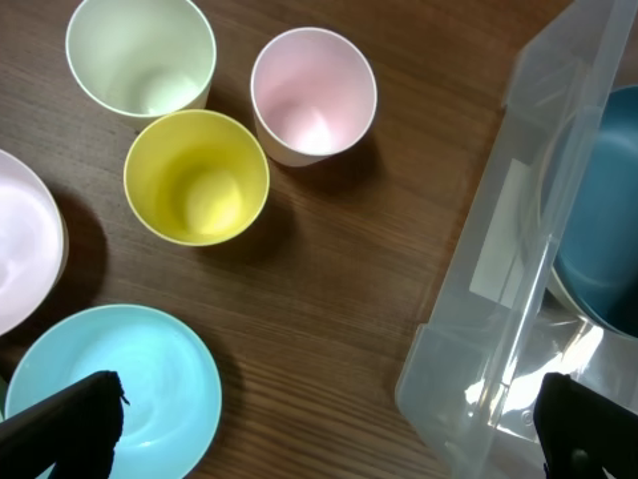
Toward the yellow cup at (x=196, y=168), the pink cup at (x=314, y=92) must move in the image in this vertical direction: down.
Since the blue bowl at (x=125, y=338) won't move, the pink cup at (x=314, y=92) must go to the left in the image to meet it.
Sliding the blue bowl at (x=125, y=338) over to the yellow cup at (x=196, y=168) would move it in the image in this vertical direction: up.
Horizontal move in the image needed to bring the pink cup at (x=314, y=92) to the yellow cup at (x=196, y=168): left.
